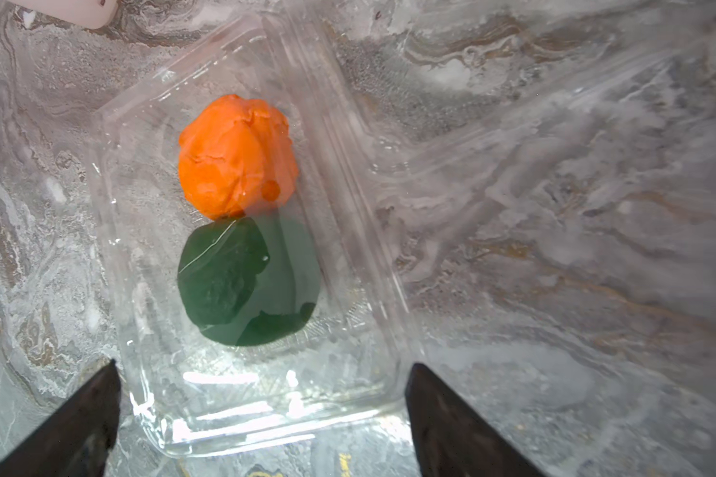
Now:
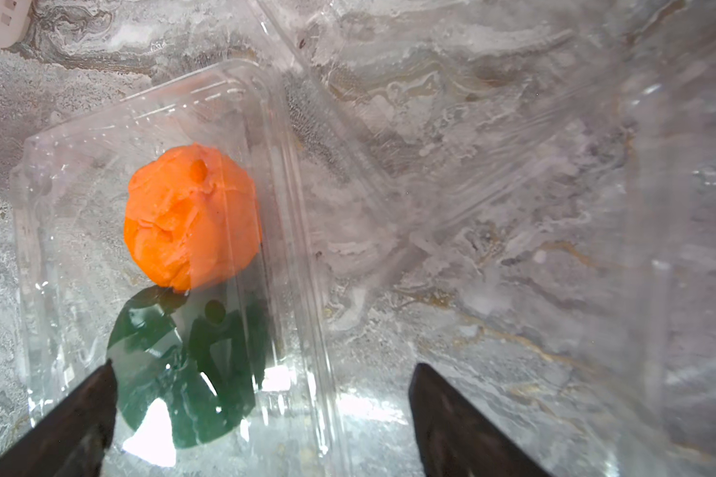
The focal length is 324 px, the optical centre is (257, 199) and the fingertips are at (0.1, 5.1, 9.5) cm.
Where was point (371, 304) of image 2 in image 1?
[445, 256]
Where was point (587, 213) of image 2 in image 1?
[676, 163]
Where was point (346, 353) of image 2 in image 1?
[417, 304]
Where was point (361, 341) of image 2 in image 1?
[434, 291]
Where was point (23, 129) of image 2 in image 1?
[105, 101]
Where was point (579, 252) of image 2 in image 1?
[668, 203]
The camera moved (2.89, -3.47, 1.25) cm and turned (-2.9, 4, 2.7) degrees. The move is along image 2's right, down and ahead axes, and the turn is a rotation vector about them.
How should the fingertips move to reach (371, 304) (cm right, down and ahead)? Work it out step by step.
Match in image 1: (445, 256)
Lens distortion: small
Without the rotation = (445, 256) rotated by (2.9, -4, -2.7) degrees = (417, 229)
Parallax in y = 229 - 304 = -75 px
Pixels from centre = 229 - 199 = 30 px
Depth = (focal length · move down - pixels from centre · move ahead) / parallax = (324 · (-3.47) - 30 · 1.25) / (-75) = (-1124.28 - 37.5) / (-75) = -1161.78 / (-75) = 15.5 cm
Right of the camera ≈ 5.5 cm
Down from the camera ≈ 4.7 cm
Offset = (right, down, depth) - fingertips = (5.5, 4.7, 15.5) - (0.1, 5.1, 9.5) = (5.4, -0.4, 6.0) cm
Between the fingers? no
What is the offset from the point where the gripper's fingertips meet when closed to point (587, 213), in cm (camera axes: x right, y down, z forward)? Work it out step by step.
Match in image 1: (676, 163)
Lens distortion: small
Without the rotation = (676, 163) rotated by (2.9, -4, -2.7) degrees = (621, 132)
Parallax in y = 132 - 213 = -81 px
Pixels from centre = 132 - 199 = -67 px
Depth = (focal length · move down - pixels from centre · move ahead) / parallax = (324 · (-3.47) - (-67) · 1.25) / (-81) = (-1124.28 - (-83.75)) / (-81) = -1040.53 / (-81) = 12.8 cm
Right of the camera = (x - centre x) · depth / focal length = (587 - 257) · 12.8 / 324 = 13.0 cm
Down from the camera = (y - centre y) · depth / focal length = (213 - 199) · 12.8 / 324 = 0.6 cm
Offset = (right, down, depth) - fingertips = (13.0, 0.6, 12.8) - (0.1, 5.1, 9.5) = (12.9, -4.5, 3.3) cm
Between the fingers? no
